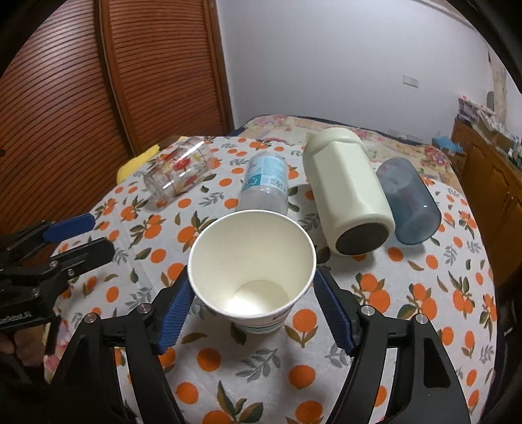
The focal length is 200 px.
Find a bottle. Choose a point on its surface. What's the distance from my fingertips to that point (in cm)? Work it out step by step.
Where the fingertips would meet: pixel (257, 271), depth ~ 12.9 cm
Bottle: pixel (265, 186), depth ~ 20.0 cm
Ahead = object depth - fingertip depth = 20.0 - 12.9 = 7.1 cm
Right of the fingertips ~ 0.9 cm
Down from the fingertips ~ -6.7 cm
Straight-line distance = sqrt(ahead**2 + right**2 + down**2) = sqrt(7.1**2 + 0.9**2 + (-6.7)**2) = 9.8 cm
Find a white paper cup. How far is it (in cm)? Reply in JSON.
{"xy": [253, 261], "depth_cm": 14.9}
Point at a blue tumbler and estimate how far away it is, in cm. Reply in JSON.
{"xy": [416, 212], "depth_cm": 15.7}
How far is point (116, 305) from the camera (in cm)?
16.6
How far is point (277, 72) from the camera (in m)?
1.68
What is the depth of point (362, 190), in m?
0.16
